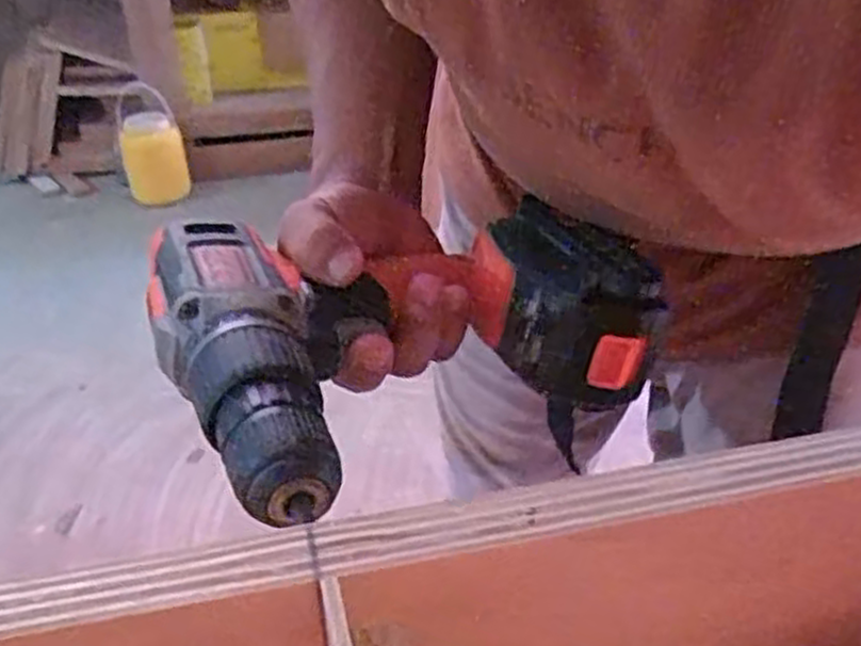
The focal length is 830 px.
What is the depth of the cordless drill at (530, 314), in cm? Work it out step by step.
Endpoints: (152, 341), (667, 307)
Real size ~ 23.3 cm
Size in pixels = sqrt((667 - 152)**2 + (341 - 307)**2) = 516 px
Depth = focal length * real size / size in pixels = 830 * 23.3 / 516 = 37.5 cm
